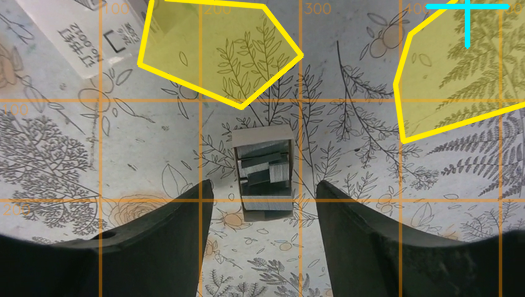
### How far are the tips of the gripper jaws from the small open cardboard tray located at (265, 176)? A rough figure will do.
1 centimetre

